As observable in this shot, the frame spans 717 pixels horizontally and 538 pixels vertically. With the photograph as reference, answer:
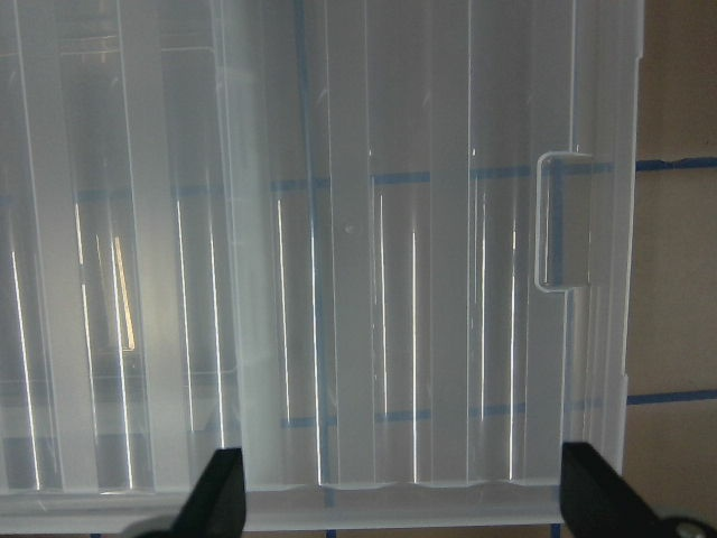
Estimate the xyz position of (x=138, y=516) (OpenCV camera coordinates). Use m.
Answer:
(-0.166, 0.185, 0.388)

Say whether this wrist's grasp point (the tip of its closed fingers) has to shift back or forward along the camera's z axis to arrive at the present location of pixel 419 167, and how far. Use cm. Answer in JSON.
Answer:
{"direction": "forward", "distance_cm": 34.3}

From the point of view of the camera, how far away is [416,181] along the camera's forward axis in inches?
19.86

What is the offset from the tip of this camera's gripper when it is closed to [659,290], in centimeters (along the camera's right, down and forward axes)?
(29.0, -3.6, 36.5)

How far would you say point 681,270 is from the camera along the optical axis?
52.3 cm

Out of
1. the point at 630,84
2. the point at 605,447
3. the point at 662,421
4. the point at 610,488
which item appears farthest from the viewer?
the point at 662,421

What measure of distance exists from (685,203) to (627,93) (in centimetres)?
25.6

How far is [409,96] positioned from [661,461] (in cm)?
46.2

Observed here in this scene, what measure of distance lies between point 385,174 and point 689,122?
29.9 centimetres

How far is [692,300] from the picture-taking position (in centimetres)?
52.8

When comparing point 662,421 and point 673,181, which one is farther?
point 662,421

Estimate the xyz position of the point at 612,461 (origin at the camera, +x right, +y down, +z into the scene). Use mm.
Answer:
(165, 126, 341)

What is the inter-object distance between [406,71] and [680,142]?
0.28 metres

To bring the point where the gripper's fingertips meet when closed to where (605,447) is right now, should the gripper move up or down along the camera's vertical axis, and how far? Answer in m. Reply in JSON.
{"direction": "down", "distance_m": 0.060}

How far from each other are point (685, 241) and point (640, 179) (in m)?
0.08

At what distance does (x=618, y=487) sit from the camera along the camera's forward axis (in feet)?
0.39

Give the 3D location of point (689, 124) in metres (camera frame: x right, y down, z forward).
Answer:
(0.319, -0.140, 0.503)

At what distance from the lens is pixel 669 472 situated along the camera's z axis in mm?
553

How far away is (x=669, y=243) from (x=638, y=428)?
19.5 cm

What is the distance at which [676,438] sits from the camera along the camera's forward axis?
54.8cm

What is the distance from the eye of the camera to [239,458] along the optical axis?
14.0cm

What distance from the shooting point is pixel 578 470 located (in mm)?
133

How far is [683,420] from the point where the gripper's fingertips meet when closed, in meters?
0.52

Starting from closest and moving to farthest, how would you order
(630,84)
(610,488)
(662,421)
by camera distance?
1. (610,488)
2. (630,84)
3. (662,421)

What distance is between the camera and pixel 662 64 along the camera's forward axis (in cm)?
49.5

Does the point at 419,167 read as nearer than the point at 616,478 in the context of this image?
No
